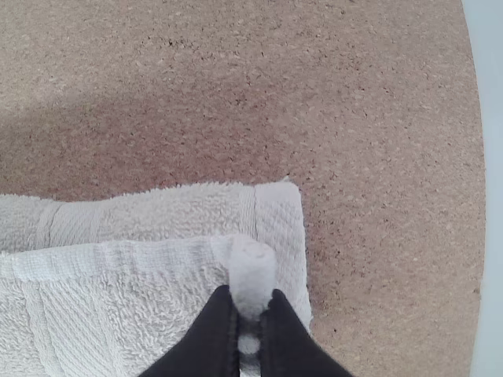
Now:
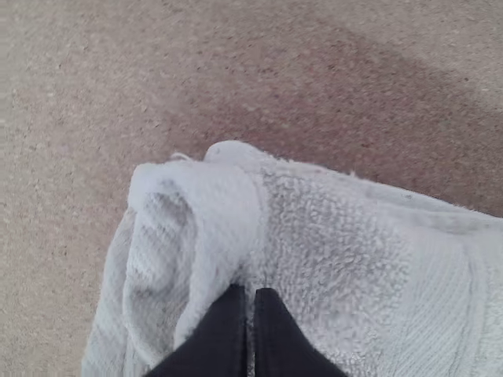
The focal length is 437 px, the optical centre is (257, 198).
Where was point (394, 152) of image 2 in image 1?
out of view
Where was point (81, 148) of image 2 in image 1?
out of view
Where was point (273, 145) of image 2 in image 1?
out of view
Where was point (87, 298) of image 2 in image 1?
out of view
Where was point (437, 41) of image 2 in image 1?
out of view
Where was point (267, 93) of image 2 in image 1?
out of view
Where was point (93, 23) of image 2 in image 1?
out of view
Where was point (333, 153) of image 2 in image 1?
out of view
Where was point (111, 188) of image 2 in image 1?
out of view
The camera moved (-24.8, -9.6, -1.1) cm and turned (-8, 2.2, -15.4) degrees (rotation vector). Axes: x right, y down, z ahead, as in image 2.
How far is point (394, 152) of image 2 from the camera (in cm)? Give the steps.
Same point in image 1: out of view, so can't triangulate
Depth ≈ 12.5 cm
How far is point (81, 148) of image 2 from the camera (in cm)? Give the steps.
Same point in image 1: out of view, so can't triangulate
Depth ≈ 11.6 cm
